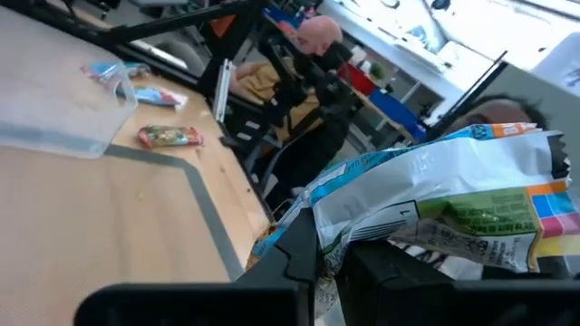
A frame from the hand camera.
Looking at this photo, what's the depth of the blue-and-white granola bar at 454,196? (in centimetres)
7.6 cm.
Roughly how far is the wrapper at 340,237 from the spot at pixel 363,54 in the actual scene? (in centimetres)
453.4 cm.
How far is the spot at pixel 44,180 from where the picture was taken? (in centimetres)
27.6 cm.
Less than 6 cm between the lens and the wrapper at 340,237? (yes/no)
No.
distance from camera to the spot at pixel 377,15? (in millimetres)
4122 mm.
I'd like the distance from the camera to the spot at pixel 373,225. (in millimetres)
78 mm.
